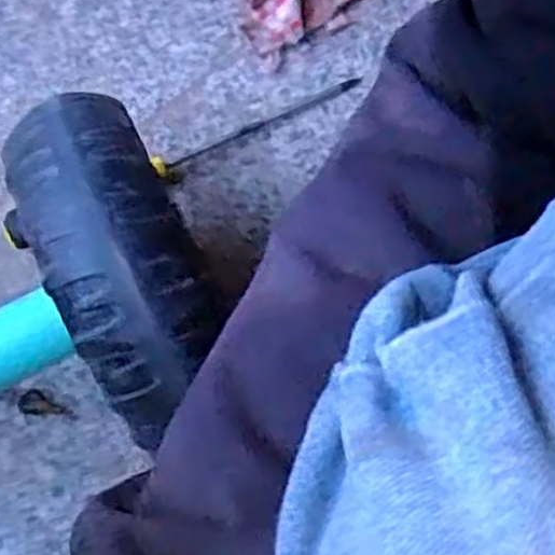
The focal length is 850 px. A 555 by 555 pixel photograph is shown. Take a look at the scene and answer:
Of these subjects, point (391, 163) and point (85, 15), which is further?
point (85, 15)

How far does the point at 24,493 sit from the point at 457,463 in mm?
435

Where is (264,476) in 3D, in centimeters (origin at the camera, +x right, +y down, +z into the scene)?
(-0.4, 6.3, 27.6)

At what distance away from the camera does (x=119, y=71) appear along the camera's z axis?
593 mm

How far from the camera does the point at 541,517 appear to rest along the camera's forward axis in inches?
4.50

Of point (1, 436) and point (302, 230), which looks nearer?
point (302, 230)

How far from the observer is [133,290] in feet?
1.130

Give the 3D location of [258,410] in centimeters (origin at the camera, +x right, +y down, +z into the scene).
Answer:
(-0.6, 4.3, 28.5)

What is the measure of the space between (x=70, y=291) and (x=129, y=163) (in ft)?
0.200

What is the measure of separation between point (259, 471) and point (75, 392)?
0.928ft

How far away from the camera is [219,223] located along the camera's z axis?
557mm

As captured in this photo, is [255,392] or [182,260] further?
[182,260]

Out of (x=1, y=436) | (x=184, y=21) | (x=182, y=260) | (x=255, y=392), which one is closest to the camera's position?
(x=255, y=392)

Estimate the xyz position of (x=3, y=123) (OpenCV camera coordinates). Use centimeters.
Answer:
(-18.8, -10.7, 58.6)

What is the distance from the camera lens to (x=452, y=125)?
284 mm

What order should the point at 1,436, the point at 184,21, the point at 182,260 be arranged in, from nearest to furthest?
the point at 182,260, the point at 1,436, the point at 184,21

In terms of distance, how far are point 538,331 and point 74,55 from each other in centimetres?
51.9

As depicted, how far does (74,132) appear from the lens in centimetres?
36.8

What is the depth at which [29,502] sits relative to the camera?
516 mm

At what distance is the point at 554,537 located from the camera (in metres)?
0.112

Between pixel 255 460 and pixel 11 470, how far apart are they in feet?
0.962

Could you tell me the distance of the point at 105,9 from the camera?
61.0 centimetres

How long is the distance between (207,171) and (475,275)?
0.412 meters
